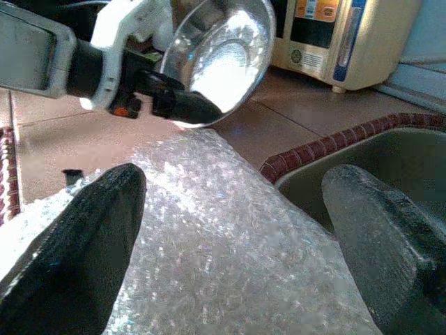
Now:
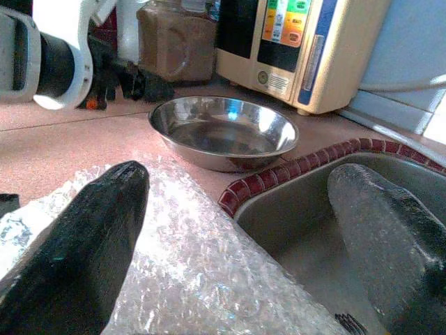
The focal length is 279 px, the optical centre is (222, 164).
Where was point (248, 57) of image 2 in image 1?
[281, 36]
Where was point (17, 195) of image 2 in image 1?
[81, 171]
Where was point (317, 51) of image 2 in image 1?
[353, 25]
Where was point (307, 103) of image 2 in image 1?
[343, 80]
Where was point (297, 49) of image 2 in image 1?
[332, 24]
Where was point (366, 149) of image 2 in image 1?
[407, 123]
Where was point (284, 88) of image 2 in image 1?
[319, 65]
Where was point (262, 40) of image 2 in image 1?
[295, 18]
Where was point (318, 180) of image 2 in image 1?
[355, 156]
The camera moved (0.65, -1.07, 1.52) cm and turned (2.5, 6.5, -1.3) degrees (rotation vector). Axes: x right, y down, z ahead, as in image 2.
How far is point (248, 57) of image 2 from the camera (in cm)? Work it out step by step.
Same point in image 1: (281, 36)
Lens distortion: small
Corrected for the turn = (281, 36) rotated by (-2.5, -6.5, 1.3) degrees = (250, 54)
Parallax in y = 54 - 57 = -3 px, too small to triangulate
Depth by eye ~ 43.6 cm
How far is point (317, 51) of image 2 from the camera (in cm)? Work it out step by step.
Same point in image 1: (353, 25)
Lens distortion: small
Corrected for the turn = (353, 25) rotated by (-2.5, -6.5, 1.3) degrees = (317, 48)
Parallax in y = 48 - 51 = -3 px, too small to triangulate
Depth by eye ~ 35.3 cm
